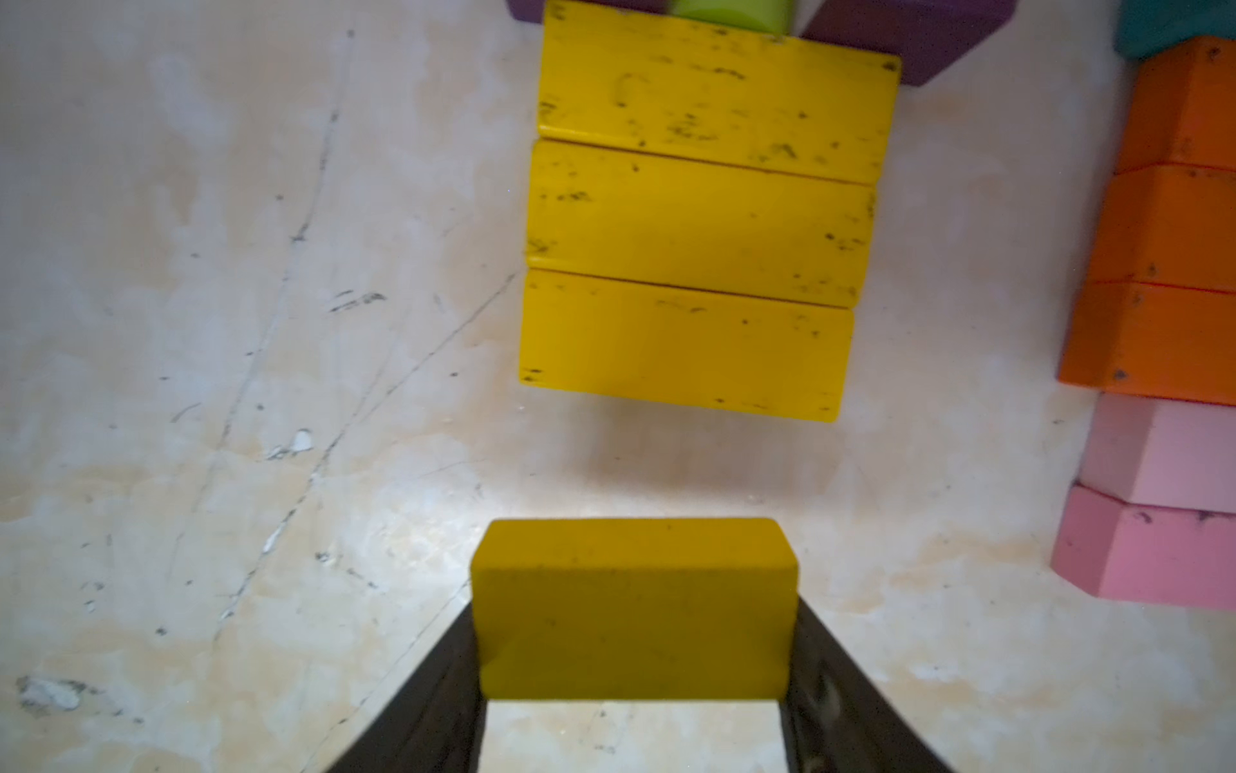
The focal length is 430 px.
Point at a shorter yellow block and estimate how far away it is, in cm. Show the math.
Position in the image: (624, 339)
Edges: (522, 325), (845, 367)
Apparent size = sqrt((845 - 522)^2 + (367 - 325)^2) = 326 px
Actual size: about 9.1 cm
Depth = focal length * actual size / apparent size = 430 * 9.1 / 326 = 12.0 cm
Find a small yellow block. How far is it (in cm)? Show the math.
Position in the image: (628, 216)
Edges: (530, 202), (867, 249)
Apparent size = sqrt((867 - 530)^2 + (249 - 202)^2) = 340 px
Actual size: about 9.2 cm
Depth = focal length * actual size / apparent size = 430 * 9.2 / 340 = 11.6 cm
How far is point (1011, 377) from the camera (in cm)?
13.9
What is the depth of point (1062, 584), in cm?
14.9
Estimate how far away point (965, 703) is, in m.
0.15
